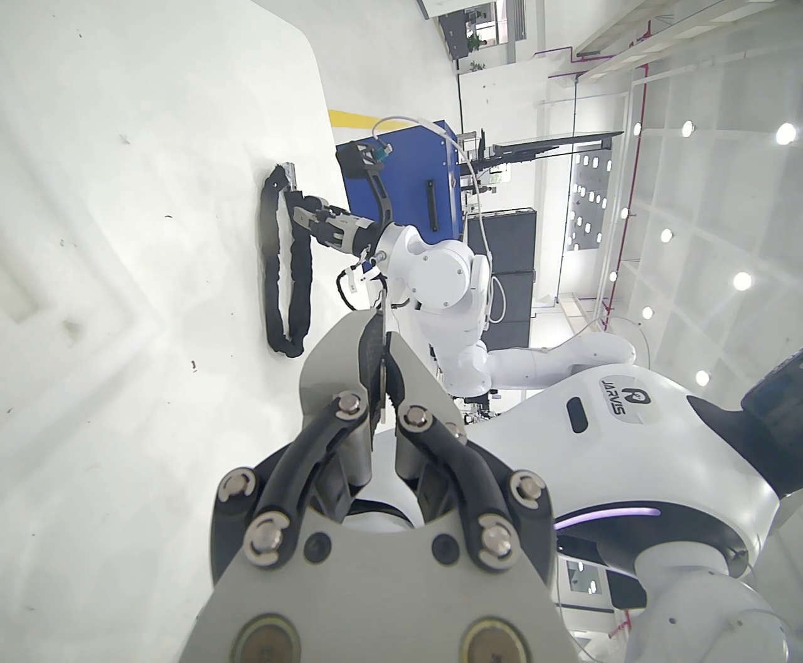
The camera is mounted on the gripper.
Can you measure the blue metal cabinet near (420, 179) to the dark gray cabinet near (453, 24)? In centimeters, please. Best guess: 648.2 cm.
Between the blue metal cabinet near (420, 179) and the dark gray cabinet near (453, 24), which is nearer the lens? Should be the blue metal cabinet.
